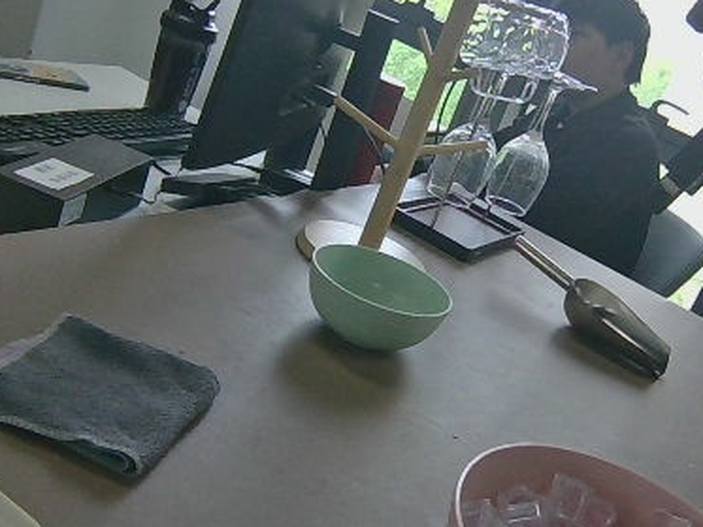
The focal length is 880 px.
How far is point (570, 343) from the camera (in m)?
0.99
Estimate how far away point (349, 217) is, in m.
1.09
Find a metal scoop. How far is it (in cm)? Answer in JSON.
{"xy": [602, 319], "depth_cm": 100.7}
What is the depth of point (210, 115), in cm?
90.8
